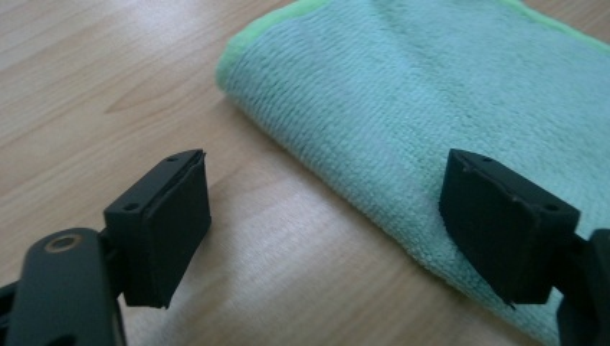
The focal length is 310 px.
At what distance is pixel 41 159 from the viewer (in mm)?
111

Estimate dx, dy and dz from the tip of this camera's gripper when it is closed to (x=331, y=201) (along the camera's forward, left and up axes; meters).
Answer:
(-0.005, 0.001, -0.007)

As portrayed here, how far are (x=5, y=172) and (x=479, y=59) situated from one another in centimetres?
17.8

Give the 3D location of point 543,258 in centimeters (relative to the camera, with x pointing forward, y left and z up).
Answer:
(6.4, -4.9, -1.8)

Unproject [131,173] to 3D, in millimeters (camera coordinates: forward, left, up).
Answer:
(109, 61, 0)

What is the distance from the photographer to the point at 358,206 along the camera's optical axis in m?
0.10

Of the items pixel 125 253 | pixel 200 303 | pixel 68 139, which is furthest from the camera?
pixel 68 139

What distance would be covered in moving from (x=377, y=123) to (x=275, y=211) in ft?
0.14

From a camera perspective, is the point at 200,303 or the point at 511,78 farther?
the point at 511,78

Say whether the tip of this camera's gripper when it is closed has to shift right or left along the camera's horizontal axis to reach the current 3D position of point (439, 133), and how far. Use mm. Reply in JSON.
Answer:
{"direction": "right", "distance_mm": 34}

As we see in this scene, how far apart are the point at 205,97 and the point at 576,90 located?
0.14 m

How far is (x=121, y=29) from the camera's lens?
0.450 ft

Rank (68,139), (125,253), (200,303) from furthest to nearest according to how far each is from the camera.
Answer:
(68,139) > (200,303) > (125,253)

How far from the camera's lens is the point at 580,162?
0.329ft

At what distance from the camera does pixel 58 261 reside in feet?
0.18

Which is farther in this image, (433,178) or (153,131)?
(153,131)

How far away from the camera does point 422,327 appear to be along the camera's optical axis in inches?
3.58

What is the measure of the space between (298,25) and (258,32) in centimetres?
1.4

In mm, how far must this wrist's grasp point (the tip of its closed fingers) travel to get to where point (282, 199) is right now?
20

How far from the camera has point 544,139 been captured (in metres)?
0.10

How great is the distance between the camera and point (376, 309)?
0.305 ft

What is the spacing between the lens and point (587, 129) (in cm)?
10.4

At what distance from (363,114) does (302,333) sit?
0.224 feet

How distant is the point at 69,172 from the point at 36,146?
0.72 inches

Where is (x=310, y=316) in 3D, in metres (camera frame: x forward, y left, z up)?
(0.092, -0.001, -0.042)

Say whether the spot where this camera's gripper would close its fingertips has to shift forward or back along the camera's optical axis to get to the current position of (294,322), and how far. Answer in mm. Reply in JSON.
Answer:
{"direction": "back", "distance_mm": 20}
